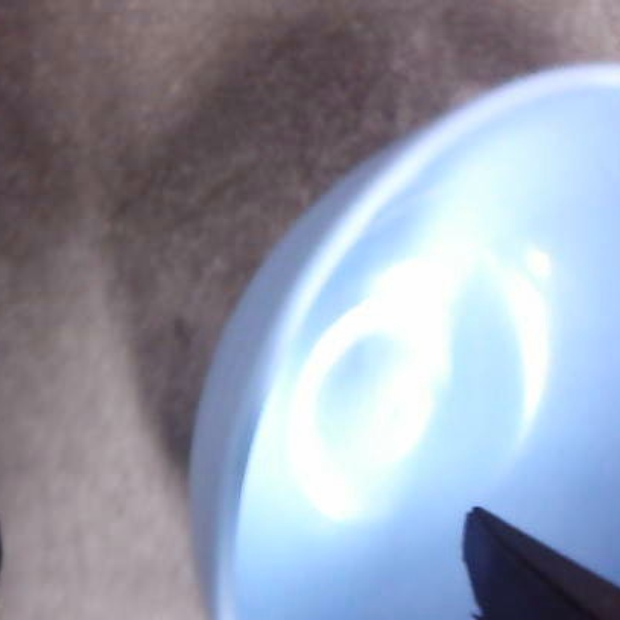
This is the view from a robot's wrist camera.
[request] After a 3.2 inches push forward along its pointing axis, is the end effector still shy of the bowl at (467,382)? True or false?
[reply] False.
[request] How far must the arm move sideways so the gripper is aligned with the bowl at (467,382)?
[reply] Right 2.1 inches.
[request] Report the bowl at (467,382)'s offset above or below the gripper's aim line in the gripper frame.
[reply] Up 0.4 inches.
